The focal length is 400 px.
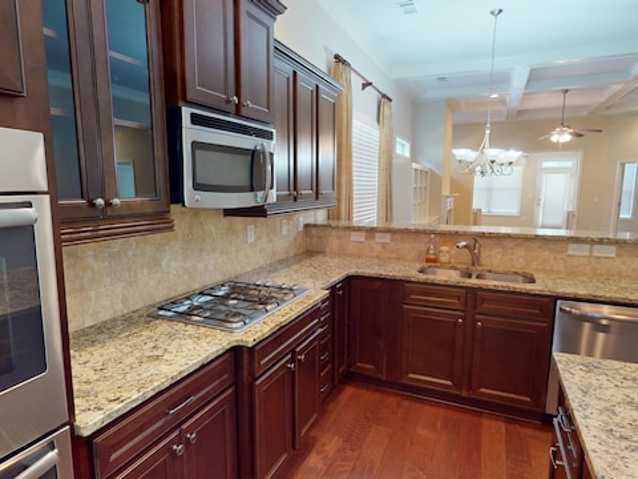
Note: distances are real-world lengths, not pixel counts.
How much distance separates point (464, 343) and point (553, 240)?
3.27 feet

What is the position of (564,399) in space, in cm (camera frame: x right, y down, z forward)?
(79, 52, 133)

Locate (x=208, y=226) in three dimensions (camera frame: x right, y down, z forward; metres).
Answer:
(-0.65, -0.07, 2.30)

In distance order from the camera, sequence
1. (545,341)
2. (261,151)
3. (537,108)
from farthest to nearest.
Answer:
(537,108), (545,341), (261,151)

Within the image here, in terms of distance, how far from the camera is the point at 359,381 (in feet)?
10.1

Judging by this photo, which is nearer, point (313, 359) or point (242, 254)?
point (313, 359)

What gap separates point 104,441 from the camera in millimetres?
1053

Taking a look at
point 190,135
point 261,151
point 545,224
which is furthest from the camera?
point 545,224

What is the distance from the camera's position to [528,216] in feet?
32.5

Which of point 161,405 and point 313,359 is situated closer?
point 161,405

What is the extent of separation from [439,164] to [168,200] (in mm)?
6160

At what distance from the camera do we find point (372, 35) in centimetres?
439

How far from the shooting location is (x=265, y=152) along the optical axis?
1982 millimetres

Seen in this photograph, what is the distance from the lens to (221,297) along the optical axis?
2076mm

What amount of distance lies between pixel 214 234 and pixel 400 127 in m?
4.67

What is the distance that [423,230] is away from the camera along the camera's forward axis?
3201mm

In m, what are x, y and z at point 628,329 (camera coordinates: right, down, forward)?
(1.72, 0.50, 2.30)

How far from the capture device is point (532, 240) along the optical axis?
2.95m

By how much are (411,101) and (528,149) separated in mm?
4207

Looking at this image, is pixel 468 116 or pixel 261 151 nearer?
pixel 261 151

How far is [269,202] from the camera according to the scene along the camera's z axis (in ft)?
7.01

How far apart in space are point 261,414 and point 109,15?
161 centimetres

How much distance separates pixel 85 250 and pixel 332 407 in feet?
6.28
